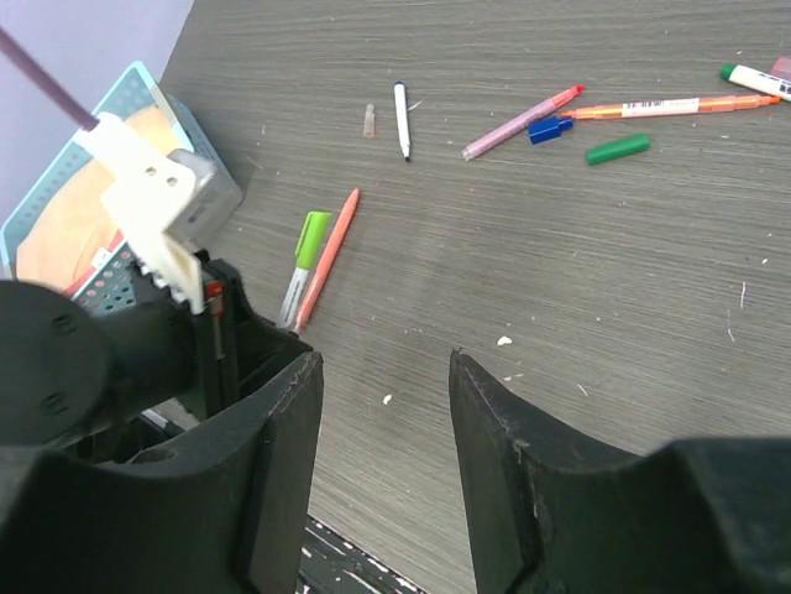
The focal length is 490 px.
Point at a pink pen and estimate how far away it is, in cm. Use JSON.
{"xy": [553, 104], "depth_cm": 38.1}
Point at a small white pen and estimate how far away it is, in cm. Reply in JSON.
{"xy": [399, 89], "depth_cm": 45.8}
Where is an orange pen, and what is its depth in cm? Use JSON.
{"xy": [347, 213], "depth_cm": 45.1}
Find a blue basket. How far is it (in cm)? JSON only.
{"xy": [105, 291], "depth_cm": 51.6}
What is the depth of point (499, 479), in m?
0.080
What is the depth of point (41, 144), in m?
0.634
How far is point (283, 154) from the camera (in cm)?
52.2
